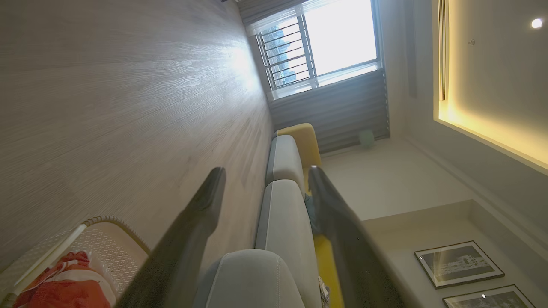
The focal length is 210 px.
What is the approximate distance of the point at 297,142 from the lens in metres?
3.040

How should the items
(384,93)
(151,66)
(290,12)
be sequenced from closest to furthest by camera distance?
1. (151,66)
2. (290,12)
3. (384,93)

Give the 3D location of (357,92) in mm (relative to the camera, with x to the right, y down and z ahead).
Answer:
(1416, -926, 3502)

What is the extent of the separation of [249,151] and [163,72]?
3.473 ft

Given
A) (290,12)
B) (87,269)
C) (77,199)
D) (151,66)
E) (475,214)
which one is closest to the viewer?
(87,269)

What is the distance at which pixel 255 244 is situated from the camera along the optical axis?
4.580 feet

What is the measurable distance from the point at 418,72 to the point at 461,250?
226.6 cm

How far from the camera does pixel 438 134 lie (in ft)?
9.143

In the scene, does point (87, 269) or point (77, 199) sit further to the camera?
point (77, 199)

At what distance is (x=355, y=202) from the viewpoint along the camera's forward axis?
2635 mm

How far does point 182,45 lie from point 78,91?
28.48 inches

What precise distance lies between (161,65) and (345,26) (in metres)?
3.173

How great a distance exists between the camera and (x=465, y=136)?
2.331 m

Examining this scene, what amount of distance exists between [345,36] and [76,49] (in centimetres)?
350.7

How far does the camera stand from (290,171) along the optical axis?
206.8cm

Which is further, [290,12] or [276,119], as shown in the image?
[276,119]

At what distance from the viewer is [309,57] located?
3.419 meters

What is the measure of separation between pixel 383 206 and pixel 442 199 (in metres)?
0.624

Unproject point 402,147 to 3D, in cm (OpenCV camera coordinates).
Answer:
(212.3, -0.6, 341.7)

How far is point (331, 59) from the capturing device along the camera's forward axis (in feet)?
11.197

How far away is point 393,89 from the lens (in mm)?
3322

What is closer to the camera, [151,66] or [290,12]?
[151,66]

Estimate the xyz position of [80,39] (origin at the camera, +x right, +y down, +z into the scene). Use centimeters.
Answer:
(-52.5, -29.9, 55.2)
